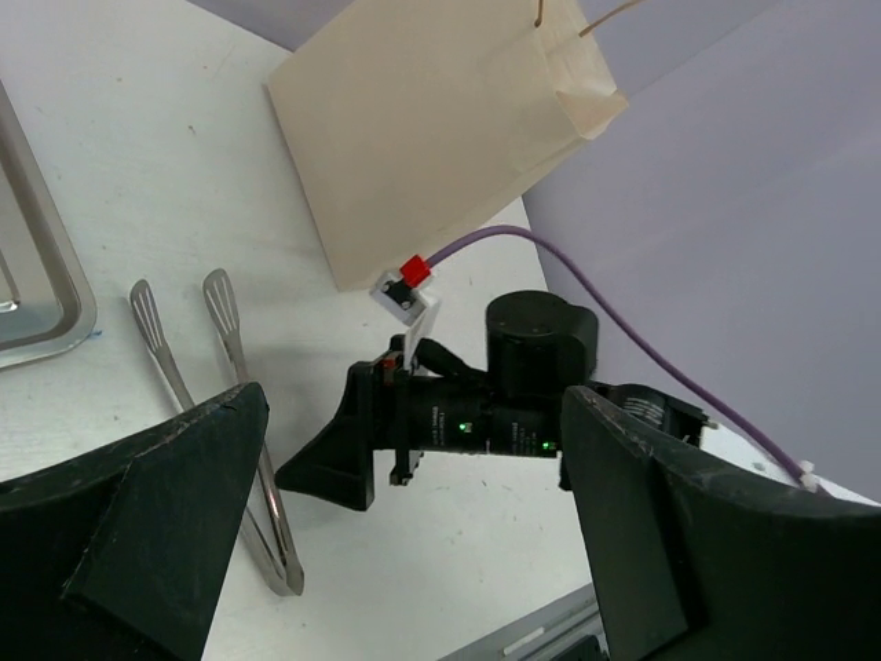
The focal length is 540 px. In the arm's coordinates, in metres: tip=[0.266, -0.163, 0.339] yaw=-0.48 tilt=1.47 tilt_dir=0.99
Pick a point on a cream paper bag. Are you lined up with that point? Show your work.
Cream paper bag: at (423, 110)
Where the gripper would land if lowered vertically: (74, 545)
Error right in the picture ≈ 0.124 m
Error up in the picture ≈ 0.371 m
Picture right, in the arm's axes = (cos(yaw), sin(yaw)) = (cos(-0.48), sin(-0.48)) = (0.887, -0.462)
Picture up, in the arm's axes = (-sin(yaw), cos(yaw)) = (0.462, 0.887)
Move = error right × picture right + error up × picture up = 0.124 × (0.887, -0.462) + 0.371 × (0.462, 0.887) = (0.281, 0.272) m
Target = tip + move = (0.266, -0.163) + (0.281, 0.272) = (0.547, 0.109) m
Length of the move = √(0.281² + 0.272²) = 0.391 m
Lined up (within 0.02 m)? 0.391 ≥ 0.02, so no
